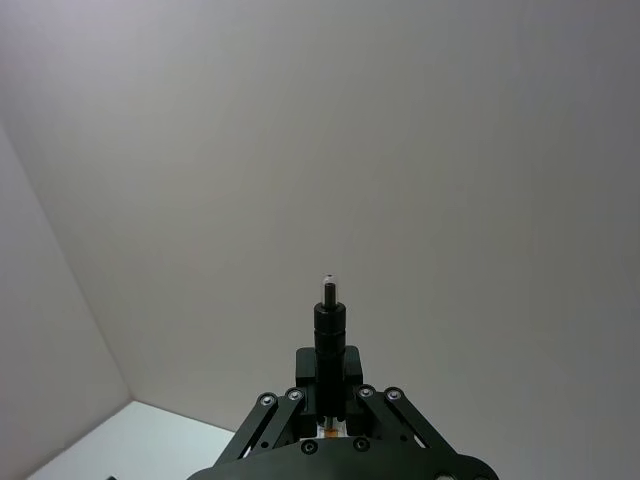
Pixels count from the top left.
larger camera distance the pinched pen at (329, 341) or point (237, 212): point (237, 212)
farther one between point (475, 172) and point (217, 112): point (217, 112)
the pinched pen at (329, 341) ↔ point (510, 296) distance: 22.4 cm
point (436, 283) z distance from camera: 34.5 cm
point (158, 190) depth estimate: 53.3 cm
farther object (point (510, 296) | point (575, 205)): point (510, 296)
